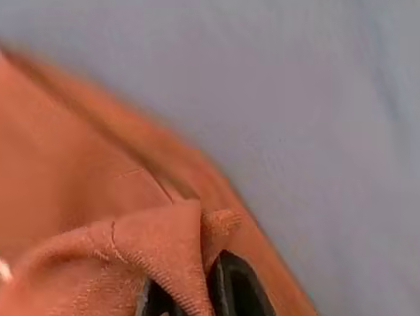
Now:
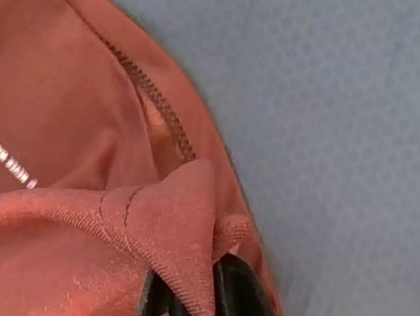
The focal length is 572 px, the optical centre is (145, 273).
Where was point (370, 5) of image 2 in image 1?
[303, 255]
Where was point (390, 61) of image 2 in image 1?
[336, 307]
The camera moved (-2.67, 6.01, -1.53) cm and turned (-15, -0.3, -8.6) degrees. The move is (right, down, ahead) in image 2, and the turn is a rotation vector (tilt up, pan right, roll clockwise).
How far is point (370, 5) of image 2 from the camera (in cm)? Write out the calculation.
Same point in image 1: (303, 255)
Lens distortion: small
With the camera's turn undone = (303, 255) rotated by (15, 0.3, 8.6) degrees = (325, 126)
Parallax in y = 126 - 5 = 121 px
Pixels from centre = 126 - 273 = -147 px
Depth = (focal length * move down - pixels from centre * move ahead) / parallax = (572 * 6.01 - (-147) * (-1.53)) / 121 = (3437.72 - 224.91) / 121 = 3212.81 / 121 = 26.6 cm
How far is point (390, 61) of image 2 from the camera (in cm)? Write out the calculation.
Same point in image 1: (336, 307)
Lens distortion: small
With the camera's turn undone = (336, 307) rotated by (15, 0.3, 8.6) degrees = (346, 185)
Parallax in y = 185 - 61 = 124 px
Pixels from centre = 185 - 273 = -88 px
Depth = (focal length * move down - pixels from centre * move ahead) / parallax = (572 * 6.01 - (-88) * (-1.53)) / 124 = (3437.72 - 134.64) / 124 = 3303.08 / 124 = 26.6 cm
